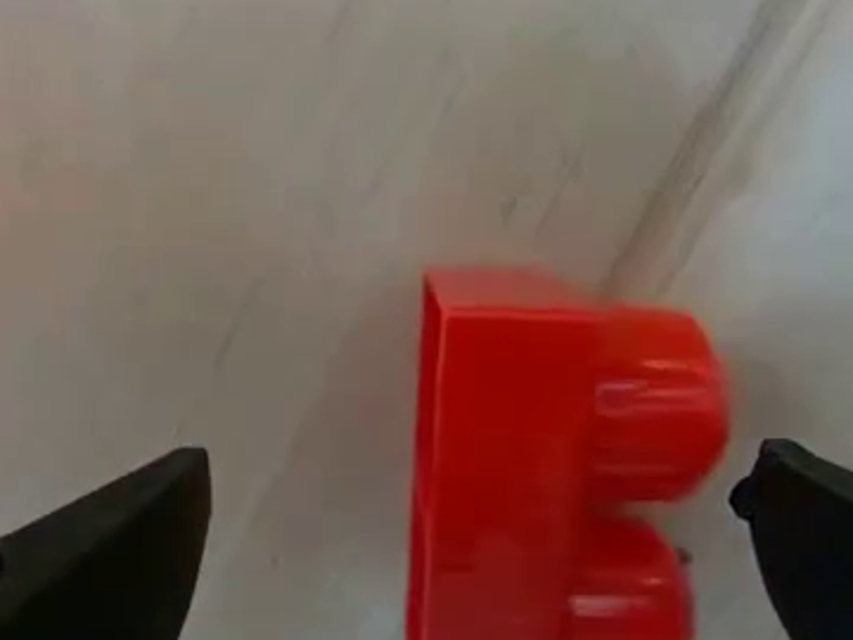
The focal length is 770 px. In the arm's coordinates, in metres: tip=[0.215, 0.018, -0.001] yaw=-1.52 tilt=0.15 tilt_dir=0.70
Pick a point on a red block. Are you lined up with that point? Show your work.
Red block: at (569, 382)
Spot straight below the gripper: (475, 475)
Error right in the image ~ 0.011 m
Error up in the image ~ 0.018 m
Image right, in the arm's axes = (cos(yaw), sin(yaw)) = (cos(-1.52), sin(-1.52)) = (0.051, -0.999)
Image up, in the arm's axes = (-sin(yaw), cos(yaw)) = (0.999, 0.051)
Move = error right * image right + error up * image up = 0.011 * (0.051, -0.999) + 0.018 * (0.999, 0.051) = (0.019, -0.010) m
Target = tip + move = (0.215, 0.018) + (0.019, -0.010) = (0.234, 0.008) m
Length of the move = sqrt(0.019**2 + (-0.010)**2) = 0.021 m
Lined up (within 0.02 m)? 0.021 >= 0.02, so no
